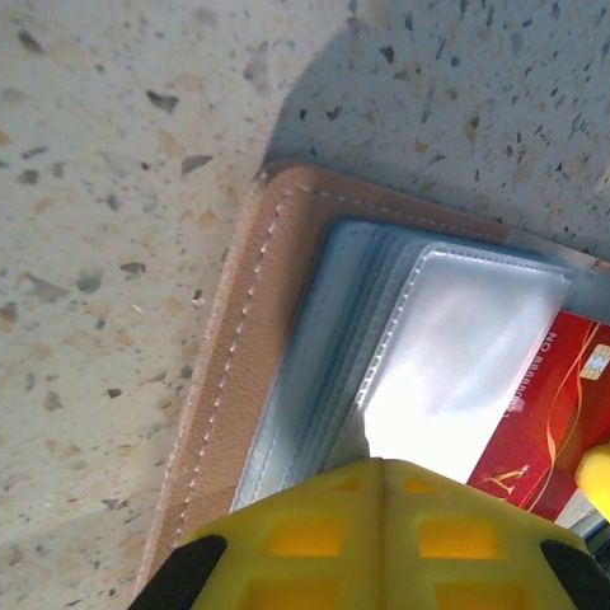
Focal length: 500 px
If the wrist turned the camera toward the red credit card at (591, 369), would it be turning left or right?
right
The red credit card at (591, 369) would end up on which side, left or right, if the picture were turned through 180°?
left
